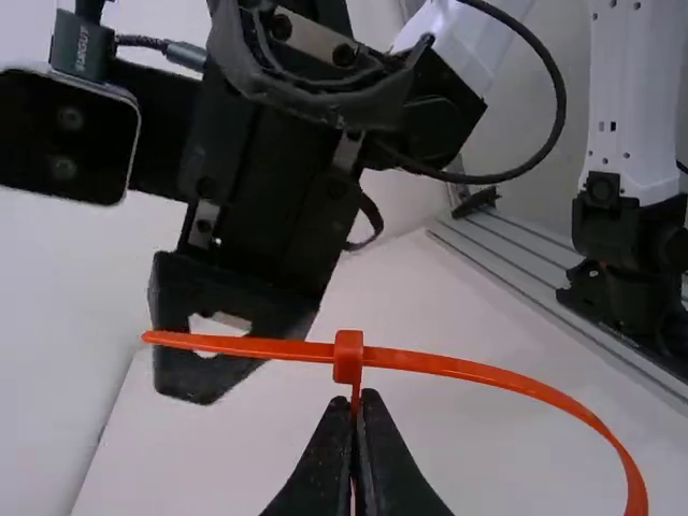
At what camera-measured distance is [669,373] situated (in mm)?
399

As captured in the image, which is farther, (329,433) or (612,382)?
(612,382)

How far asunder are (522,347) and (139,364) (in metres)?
0.720

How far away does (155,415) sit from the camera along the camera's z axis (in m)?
0.663

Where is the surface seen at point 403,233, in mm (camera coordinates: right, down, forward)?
(115, -65, 965)

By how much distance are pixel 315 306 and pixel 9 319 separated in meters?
0.660

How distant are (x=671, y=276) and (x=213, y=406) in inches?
23.63

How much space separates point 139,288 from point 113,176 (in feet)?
2.597

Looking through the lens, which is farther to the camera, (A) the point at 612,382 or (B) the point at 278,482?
(B) the point at 278,482

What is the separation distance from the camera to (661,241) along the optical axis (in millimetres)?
359

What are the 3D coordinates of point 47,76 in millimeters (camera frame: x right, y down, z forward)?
(-99, -60, 135)

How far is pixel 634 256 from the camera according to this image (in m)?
0.366

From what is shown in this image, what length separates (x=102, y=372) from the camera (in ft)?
2.526

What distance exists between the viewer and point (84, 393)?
0.693 m

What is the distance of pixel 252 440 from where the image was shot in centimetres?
54.3

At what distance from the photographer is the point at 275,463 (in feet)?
1.624

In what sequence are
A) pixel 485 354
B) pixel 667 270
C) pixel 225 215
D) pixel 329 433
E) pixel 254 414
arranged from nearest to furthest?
pixel 329 433 → pixel 225 215 → pixel 667 270 → pixel 485 354 → pixel 254 414
